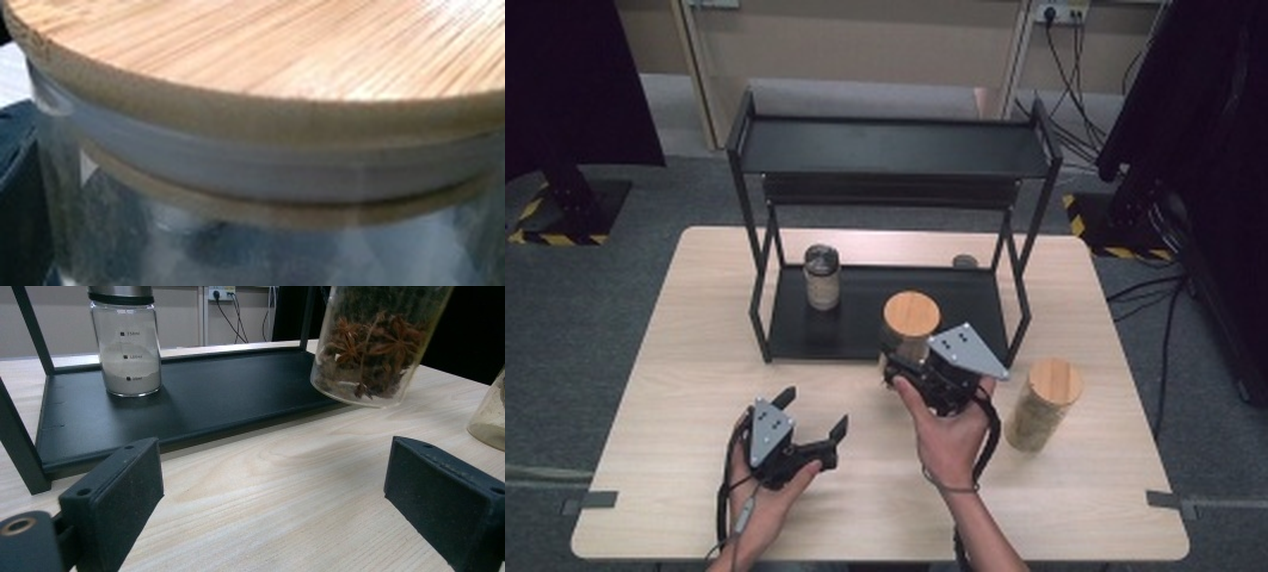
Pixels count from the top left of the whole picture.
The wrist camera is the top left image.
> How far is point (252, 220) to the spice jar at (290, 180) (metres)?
Around 0.006 metres
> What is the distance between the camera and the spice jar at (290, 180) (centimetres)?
Around 5.4 centimetres
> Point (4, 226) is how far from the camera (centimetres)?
Around 7.6 centimetres
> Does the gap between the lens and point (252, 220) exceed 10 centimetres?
Nope
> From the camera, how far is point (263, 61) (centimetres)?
Around 5.5 centimetres
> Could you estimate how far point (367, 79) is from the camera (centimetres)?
Around 5.3 centimetres
